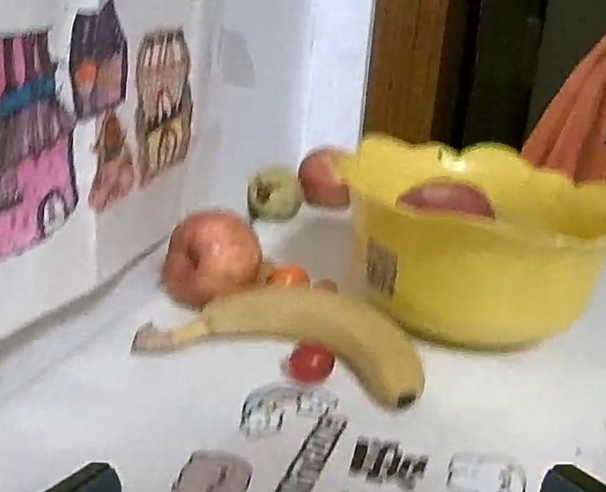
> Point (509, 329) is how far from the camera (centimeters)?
The estimated depth of point (509, 329) from the camera is 39.0 cm.
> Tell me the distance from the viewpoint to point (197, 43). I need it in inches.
In this image, the depth of point (197, 43) is roughly 18.3 in.
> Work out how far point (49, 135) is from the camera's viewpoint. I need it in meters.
The estimated depth of point (49, 135) from the camera is 0.324 m.
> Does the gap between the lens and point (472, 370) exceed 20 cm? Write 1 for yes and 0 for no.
1
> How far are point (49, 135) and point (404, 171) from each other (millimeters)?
Measured point to point, point (49, 135) and point (404, 171) are 283 mm apart.
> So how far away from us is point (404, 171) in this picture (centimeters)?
The estimated depth of point (404, 171) from the camera is 51.0 cm.
